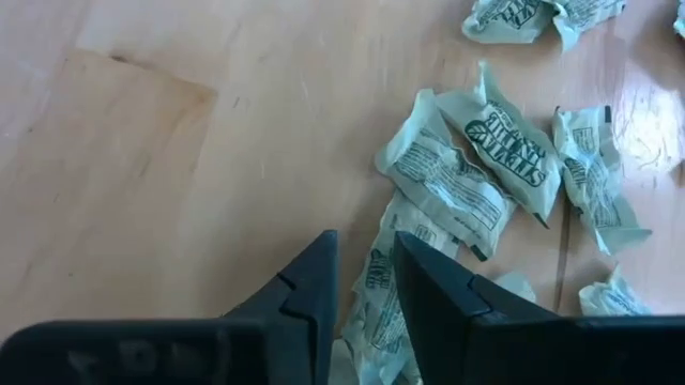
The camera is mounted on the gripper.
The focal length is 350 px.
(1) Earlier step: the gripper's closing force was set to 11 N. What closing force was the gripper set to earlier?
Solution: The gripper's closing force was set to 11 N.
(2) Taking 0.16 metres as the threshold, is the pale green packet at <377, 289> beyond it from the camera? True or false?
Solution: false
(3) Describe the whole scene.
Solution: Several small, crinkled pale green packets with dark printing lie on a light brown wooden surface, mostly towards the right. Some are bunched together, and others are cut off by the edges of the view. Two black gripper jaws reach in from the bottom.
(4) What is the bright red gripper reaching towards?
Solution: The gripper is black, not red; it's by some pale packets.
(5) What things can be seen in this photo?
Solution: Small printed packets, a wooden surface, black gripper jaws
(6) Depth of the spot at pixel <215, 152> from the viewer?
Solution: The camera is separated from the spot at pixel <215, 152> by 0.106 metres.
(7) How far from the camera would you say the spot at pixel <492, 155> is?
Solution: The estimated depth of the spot at pixel <492, 155> from the camera is 0.120 metres.
